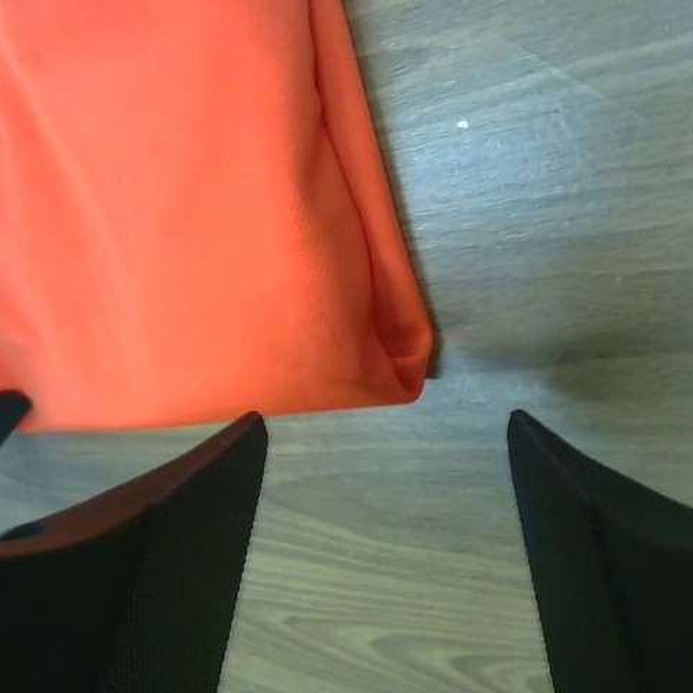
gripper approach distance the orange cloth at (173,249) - 6.1 centimeters.
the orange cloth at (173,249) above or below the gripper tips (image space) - Above.
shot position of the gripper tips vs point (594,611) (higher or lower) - Higher.
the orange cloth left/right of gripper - Left.
